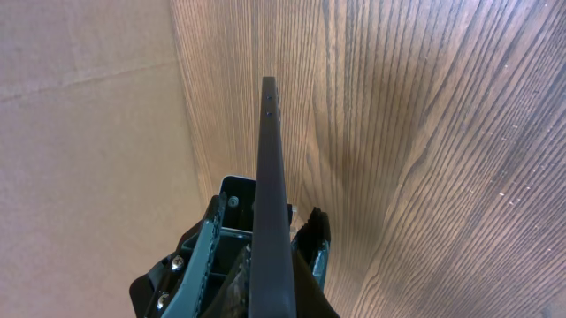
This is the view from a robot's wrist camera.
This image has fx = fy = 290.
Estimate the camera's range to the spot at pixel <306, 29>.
About 11.7in

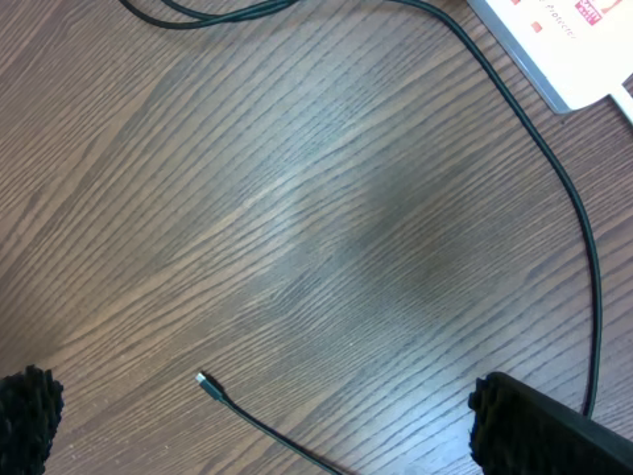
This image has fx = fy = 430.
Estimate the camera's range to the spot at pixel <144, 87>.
About 13.0in

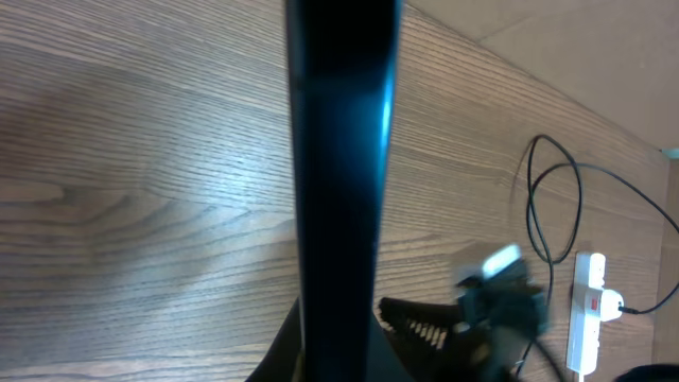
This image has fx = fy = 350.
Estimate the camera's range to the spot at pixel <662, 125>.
About 25.6in

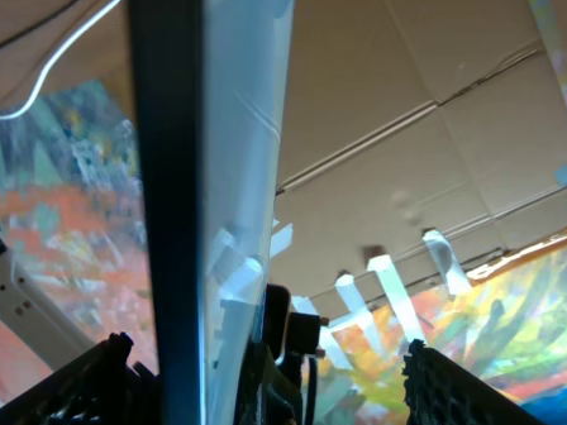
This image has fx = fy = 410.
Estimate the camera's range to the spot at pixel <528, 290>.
About 41.3in

